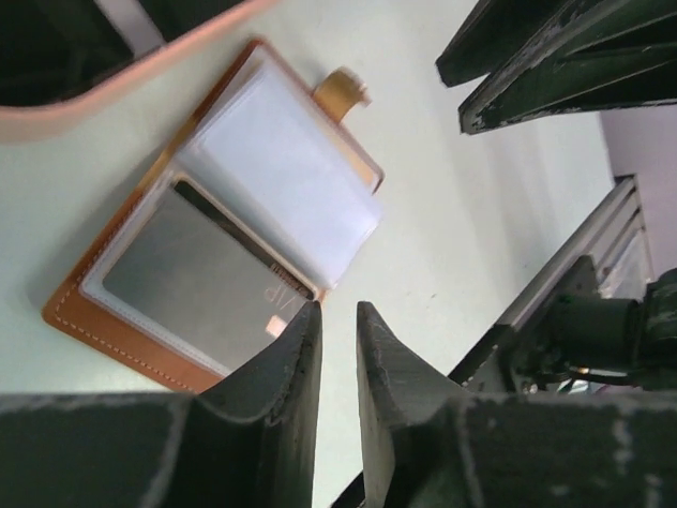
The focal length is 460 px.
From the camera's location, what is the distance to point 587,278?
1.503 feet

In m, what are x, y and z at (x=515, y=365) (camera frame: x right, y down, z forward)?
(0.138, 0.087, 0.356)

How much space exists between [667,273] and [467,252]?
164mm

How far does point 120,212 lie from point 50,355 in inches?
2.22

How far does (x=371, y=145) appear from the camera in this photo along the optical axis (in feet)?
0.91

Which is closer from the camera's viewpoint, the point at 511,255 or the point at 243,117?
the point at 243,117

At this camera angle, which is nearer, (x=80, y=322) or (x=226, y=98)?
(x=80, y=322)

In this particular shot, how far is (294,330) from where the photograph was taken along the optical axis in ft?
0.38

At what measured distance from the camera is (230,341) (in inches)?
7.69

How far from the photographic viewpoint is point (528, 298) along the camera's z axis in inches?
15.40

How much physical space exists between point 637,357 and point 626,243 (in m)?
0.27

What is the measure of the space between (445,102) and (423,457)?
0.32m

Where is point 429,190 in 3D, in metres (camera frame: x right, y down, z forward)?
(0.061, -0.043, 0.311)

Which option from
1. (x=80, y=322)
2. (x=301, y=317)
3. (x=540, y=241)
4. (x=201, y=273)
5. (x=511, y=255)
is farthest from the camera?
(x=540, y=241)

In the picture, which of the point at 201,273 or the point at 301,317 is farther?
the point at 201,273

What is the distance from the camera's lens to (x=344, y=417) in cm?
25.1

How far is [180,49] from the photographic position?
166 millimetres

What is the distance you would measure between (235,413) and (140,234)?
0.13 m

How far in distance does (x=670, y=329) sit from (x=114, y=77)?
369mm

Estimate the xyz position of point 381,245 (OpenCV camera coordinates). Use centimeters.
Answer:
(2.6, -0.5, 27.7)

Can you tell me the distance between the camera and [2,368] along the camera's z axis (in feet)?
0.50

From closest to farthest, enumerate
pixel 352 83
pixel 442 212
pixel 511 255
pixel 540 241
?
pixel 352 83
pixel 442 212
pixel 511 255
pixel 540 241

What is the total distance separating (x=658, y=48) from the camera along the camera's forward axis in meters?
0.13
